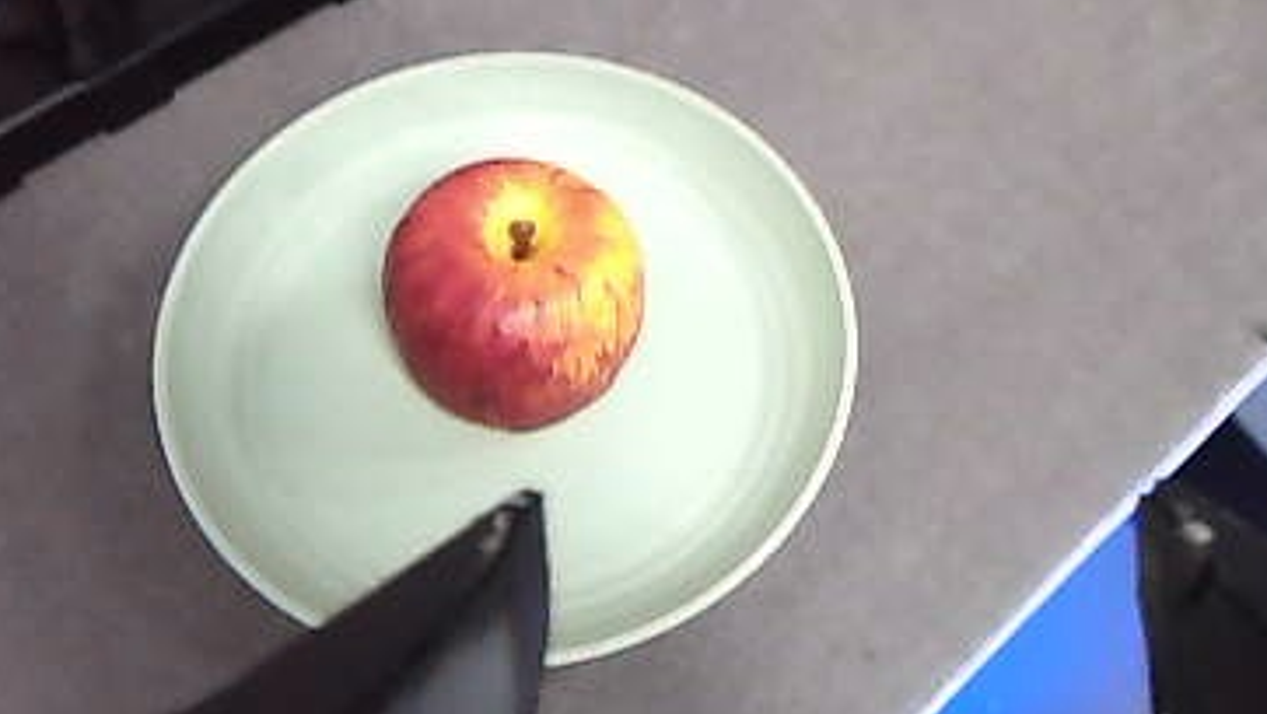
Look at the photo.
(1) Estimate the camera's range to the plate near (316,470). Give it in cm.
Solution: 45.9
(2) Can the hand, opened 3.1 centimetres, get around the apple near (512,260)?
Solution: No.
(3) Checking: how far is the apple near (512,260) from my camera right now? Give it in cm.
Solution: 43.4
